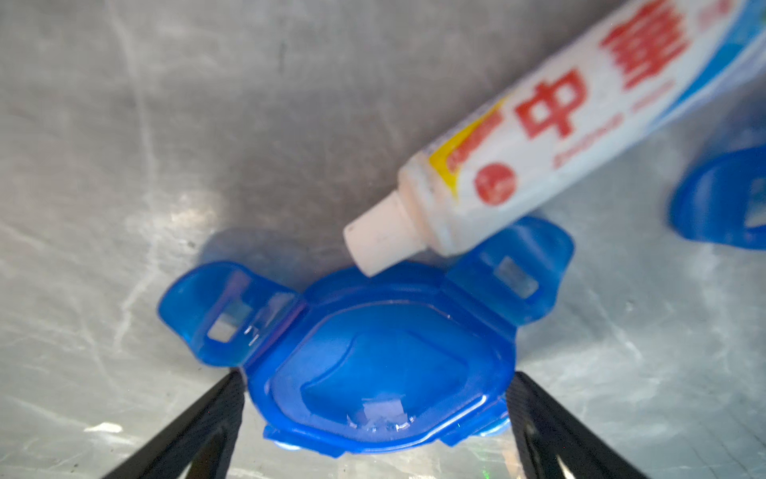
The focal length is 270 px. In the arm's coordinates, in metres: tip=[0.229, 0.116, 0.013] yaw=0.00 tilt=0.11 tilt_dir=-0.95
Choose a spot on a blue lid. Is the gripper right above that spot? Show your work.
Blue lid: at (376, 363)
Spot straight below the gripper: (376, 386)
Gap right in the picture ≈ -0.001 m
Gap up in the picture ≈ 0.018 m
Picture right, in the arm's axes = (cos(yaw), sin(yaw)) = (cos(0.00), sin(0.00)) = (1.000, 0.000)
Picture up, in the arm's axes = (-sin(yaw), cos(yaw)) = (0.000, 1.000)
Move = gap right × picture right + gap up × picture up = -0.001 × (1.000, 0.000) + 0.018 × (0.000, 1.000) = (-0.001, 0.018) m
New position = tip + move = (0.229, 0.116) + (-0.001, 0.018) = (0.228, 0.134) m
Length of the move = √((-0.001)² + 0.018²) = 0.018 m
Lined up (within 0.02 m)? 0.018 < 0.02, so yes
